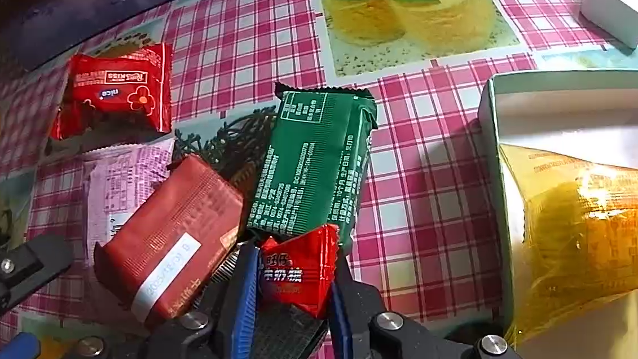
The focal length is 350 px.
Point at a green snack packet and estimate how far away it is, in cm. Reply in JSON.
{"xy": [316, 159], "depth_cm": 14.2}
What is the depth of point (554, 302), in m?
0.078
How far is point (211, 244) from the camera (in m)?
0.134
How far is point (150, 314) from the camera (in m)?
0.116
